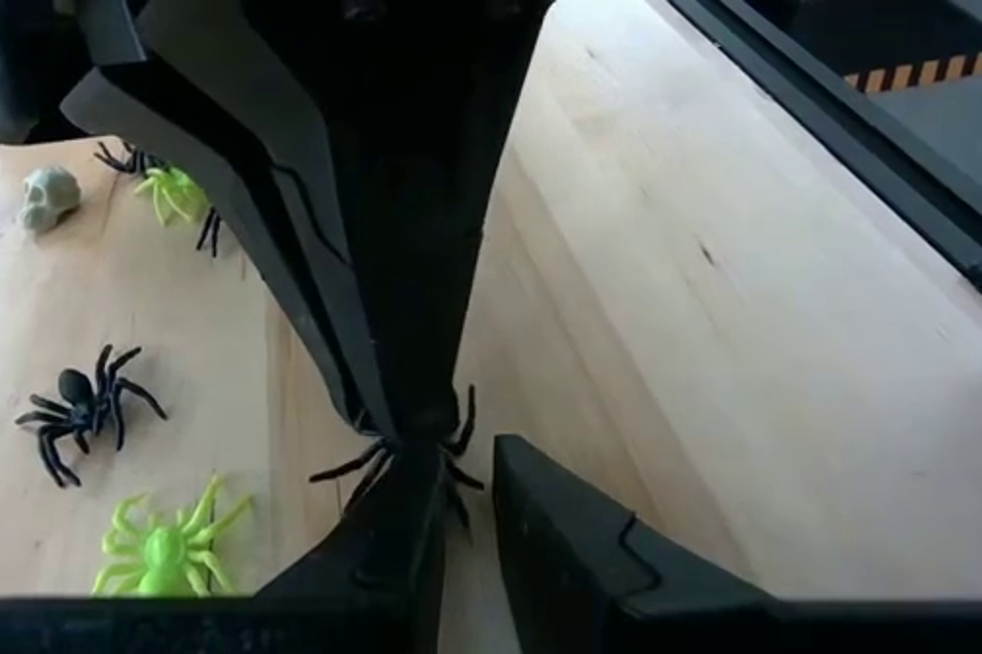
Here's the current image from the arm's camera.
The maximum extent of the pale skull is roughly 2 cm.
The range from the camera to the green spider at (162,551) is 11 cm.
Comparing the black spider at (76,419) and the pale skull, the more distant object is the pale skull.
